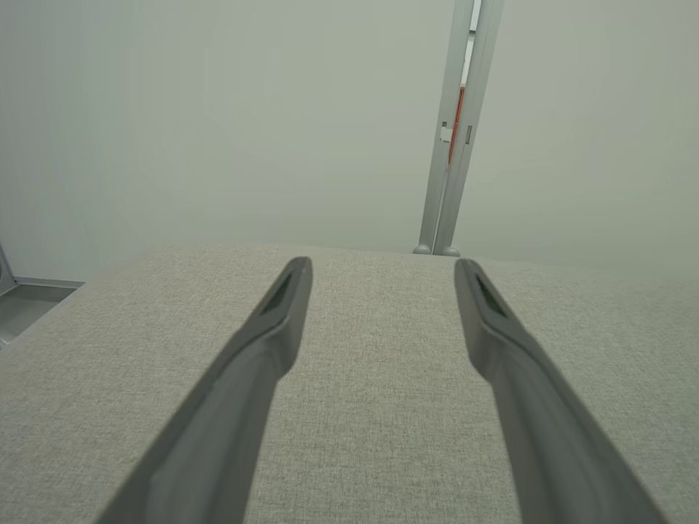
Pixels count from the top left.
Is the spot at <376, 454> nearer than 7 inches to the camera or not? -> no
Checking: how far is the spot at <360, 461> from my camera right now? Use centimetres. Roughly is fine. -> About 22 centimetres from the camera.
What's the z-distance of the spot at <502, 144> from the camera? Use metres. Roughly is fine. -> Close to 0.67 metres.
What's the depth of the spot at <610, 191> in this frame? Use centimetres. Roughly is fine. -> I'd estimate 70 centimetres.
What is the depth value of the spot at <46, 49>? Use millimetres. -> That's 654 millimetres.
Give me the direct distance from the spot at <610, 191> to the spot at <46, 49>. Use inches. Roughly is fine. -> About 45 inches apart.
